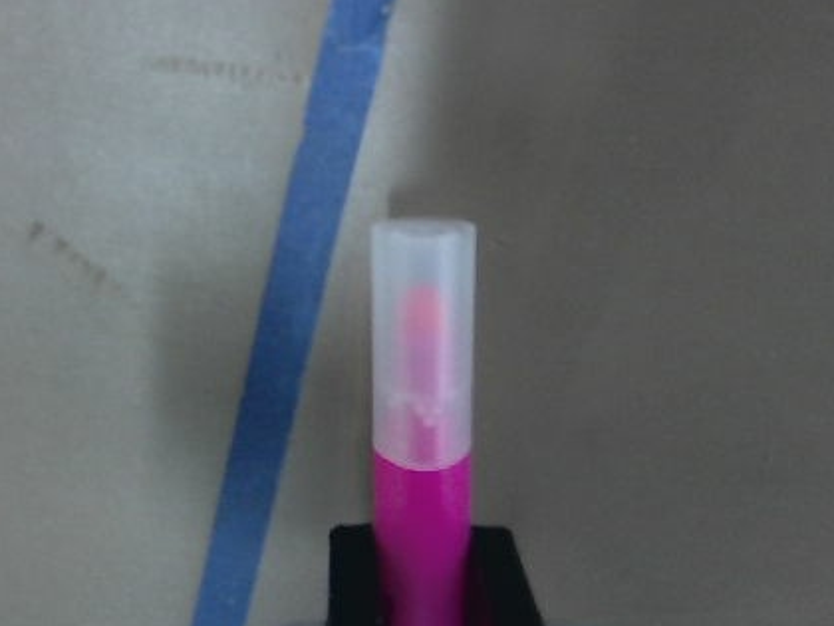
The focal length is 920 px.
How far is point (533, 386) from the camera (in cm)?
16.6
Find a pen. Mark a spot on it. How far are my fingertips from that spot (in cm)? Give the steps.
Where the fingertips would meet: pixel (419, 583), depth ≈ 16.0 cm
Pen: pixel (419, 259), depth ≈ 13.7 cm
Forward = object depth − fingertip depth = 13.7 − 16.0 = -2.3 cm
Right of the fingertips ≈ -0.2 cm
Down from the fingertips ≈ -5.7 cm
Total distance = √(forward² + right² + down²) = √((-2.3)² + (-0.2)² + (-5.7)²) = 6.1 cm
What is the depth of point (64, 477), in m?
0.17
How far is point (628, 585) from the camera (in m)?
0.18
